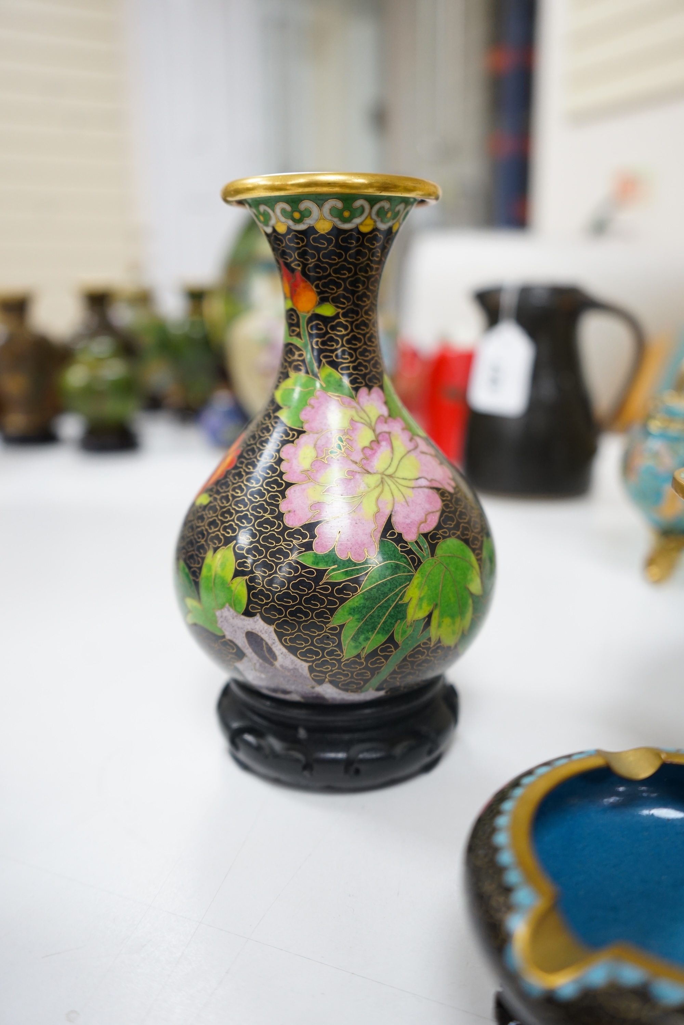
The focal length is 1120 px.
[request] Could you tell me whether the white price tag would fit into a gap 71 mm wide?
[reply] yep
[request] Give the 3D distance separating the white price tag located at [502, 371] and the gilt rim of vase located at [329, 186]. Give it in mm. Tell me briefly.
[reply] Approximately 327 mm.
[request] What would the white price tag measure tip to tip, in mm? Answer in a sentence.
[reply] I'd guess 57 mm.
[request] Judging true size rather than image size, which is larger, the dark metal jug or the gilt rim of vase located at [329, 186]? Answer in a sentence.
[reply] I'd go with the dark metal jug.
